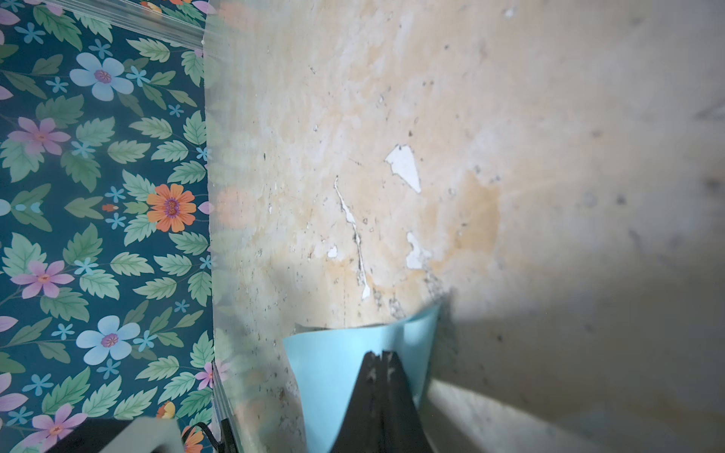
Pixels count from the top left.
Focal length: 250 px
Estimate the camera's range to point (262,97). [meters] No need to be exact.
0.23 meters, roughly.
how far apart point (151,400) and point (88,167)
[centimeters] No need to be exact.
They're about 49 centimeters apart.
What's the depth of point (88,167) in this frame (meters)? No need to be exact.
Somewhere near 0.52 meters.
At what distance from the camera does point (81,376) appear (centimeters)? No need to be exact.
51 centimeters from the camera.
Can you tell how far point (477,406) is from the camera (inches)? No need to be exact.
Roughly 3 inches.
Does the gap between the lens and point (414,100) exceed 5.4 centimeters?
Yes.
